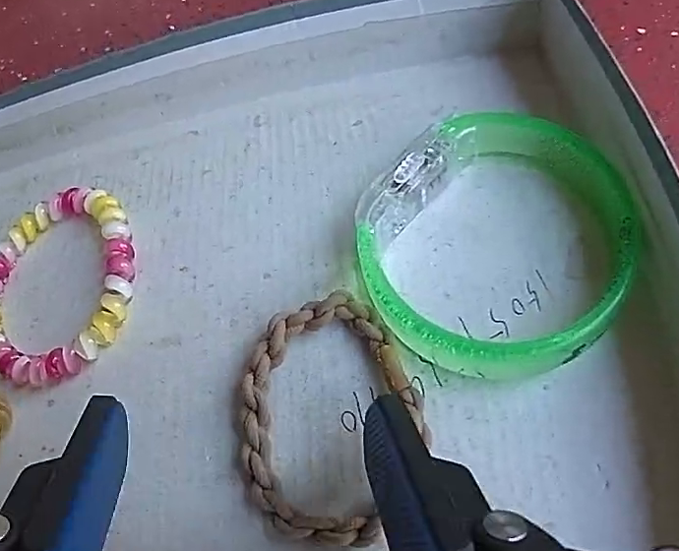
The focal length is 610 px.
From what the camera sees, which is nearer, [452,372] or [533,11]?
[452,372]

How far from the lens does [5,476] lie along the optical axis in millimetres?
150

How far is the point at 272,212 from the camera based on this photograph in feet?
0.59

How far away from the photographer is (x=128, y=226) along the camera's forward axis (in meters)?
0.19

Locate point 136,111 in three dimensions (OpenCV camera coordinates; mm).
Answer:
(-72, -59, 204)

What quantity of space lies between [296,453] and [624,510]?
0.08 meters

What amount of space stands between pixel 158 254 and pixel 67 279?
1.32 inches

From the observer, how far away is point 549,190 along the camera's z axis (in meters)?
0.16

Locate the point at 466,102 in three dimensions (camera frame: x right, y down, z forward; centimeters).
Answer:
(4.2, -5.5, 18.7)

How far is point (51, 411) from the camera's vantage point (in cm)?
15.9

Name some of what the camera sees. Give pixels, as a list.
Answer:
- bangle (601,317)
- beaded bracelet (110,268)
- braided cord bracelet (261,434)

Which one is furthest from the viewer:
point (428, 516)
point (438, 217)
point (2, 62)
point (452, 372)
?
point (2, 62)

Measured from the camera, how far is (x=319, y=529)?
12.7cm

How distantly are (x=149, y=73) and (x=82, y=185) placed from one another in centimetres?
4.8

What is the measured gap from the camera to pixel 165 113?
0.21 m

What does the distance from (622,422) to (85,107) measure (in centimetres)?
19.9

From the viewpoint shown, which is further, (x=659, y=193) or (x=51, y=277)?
(x=51, y=277)

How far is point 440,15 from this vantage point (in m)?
0.18
